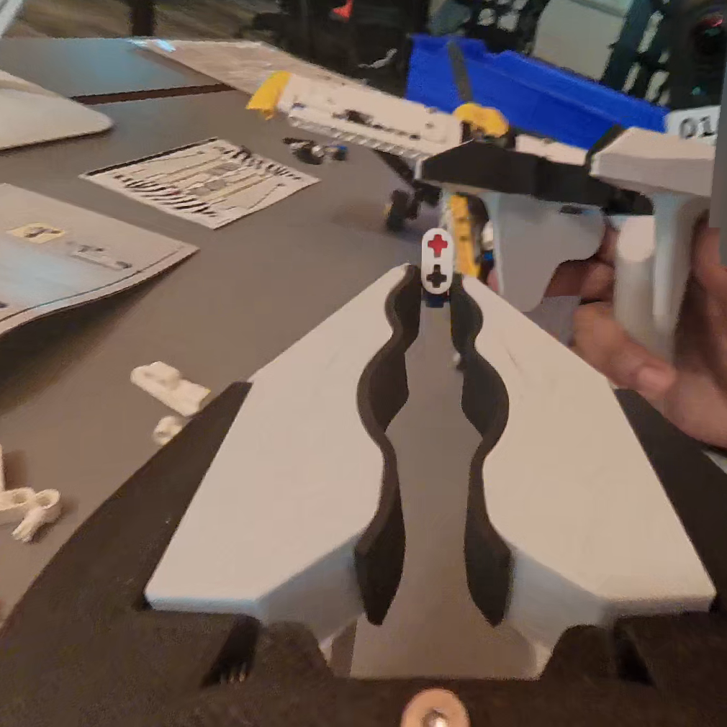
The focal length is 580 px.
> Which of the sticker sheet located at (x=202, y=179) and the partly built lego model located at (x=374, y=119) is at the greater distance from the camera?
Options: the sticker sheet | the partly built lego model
the sticker sheet
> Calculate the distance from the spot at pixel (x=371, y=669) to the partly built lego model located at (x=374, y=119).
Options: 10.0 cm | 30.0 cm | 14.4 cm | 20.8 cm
30.0 cm
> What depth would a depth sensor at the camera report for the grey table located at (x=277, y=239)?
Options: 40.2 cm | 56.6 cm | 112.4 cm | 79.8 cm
40.2 cm
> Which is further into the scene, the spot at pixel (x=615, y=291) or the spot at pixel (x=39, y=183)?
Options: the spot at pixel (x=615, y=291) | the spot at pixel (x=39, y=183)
the spot at pixel (x=39, y=183)
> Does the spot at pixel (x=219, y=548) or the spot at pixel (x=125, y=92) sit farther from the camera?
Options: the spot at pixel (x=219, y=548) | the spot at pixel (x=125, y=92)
the spot at pixel (x=125, y=92)
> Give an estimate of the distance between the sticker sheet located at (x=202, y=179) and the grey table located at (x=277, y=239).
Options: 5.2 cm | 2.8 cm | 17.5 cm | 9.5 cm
9.5 cm
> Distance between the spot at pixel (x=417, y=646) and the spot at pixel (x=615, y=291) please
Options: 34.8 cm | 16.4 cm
16.4 cm
